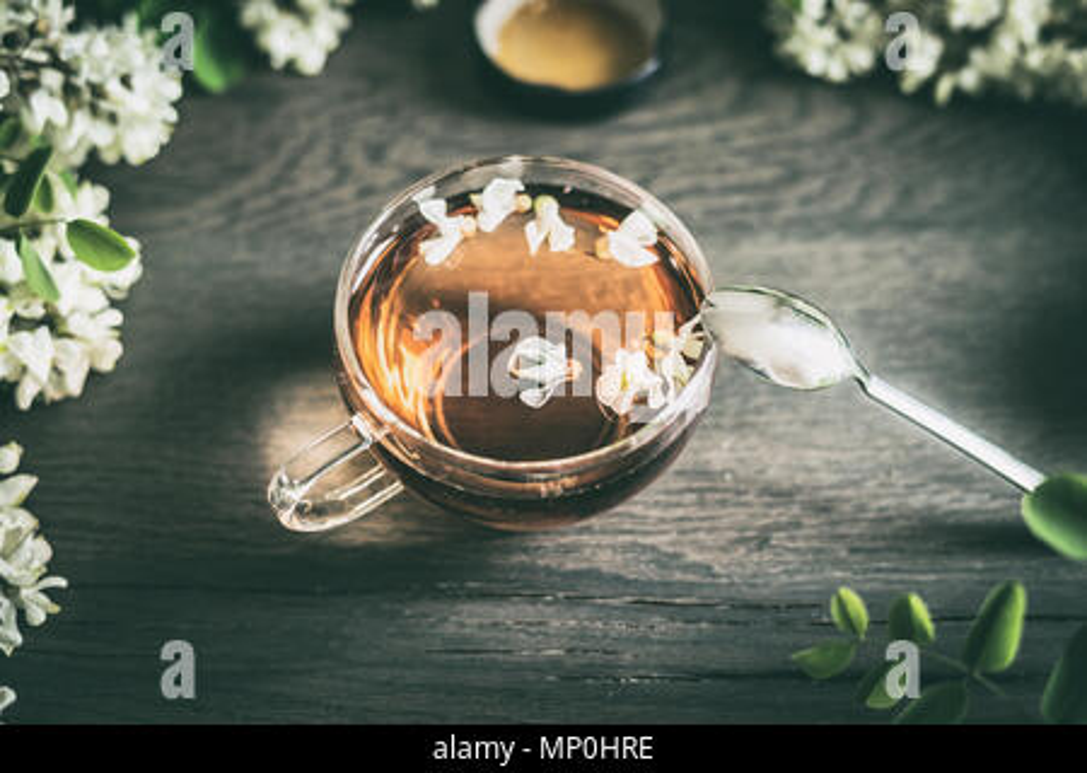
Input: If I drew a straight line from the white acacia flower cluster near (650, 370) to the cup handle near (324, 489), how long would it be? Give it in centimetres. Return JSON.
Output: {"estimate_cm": 8.9}
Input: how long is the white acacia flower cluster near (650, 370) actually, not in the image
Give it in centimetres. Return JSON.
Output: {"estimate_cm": 3.2}
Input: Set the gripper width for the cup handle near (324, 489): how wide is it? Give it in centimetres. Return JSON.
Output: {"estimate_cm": 2.2}
